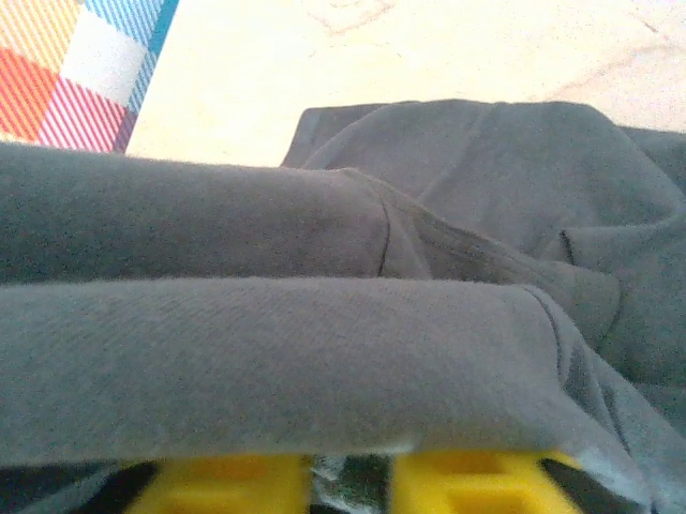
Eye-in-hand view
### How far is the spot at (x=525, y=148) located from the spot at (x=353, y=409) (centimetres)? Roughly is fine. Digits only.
24

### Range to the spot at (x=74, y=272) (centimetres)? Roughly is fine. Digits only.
9

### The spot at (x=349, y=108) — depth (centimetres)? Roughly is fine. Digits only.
35

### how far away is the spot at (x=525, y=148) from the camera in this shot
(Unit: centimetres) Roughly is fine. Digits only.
25

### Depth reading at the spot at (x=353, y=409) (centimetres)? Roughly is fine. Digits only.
6

